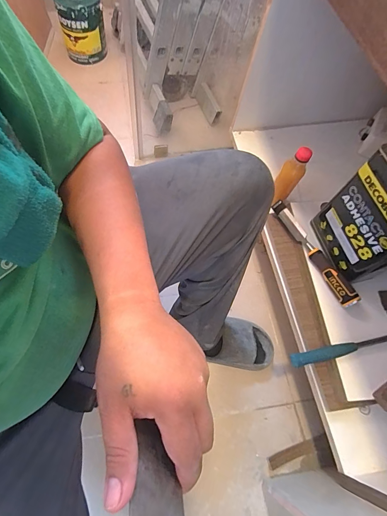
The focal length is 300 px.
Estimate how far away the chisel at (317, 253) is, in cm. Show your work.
Endpoints: (276, 202), (353, 305)
True size ~ 28.6 cm
Size in pixels = sqrt((353 - 276)**2 + (305 - 202)**2) = 129 px
Distance from the camera = focal length * true size / size in pixels = 300 * 28.6 / 129 = 66.5 cm
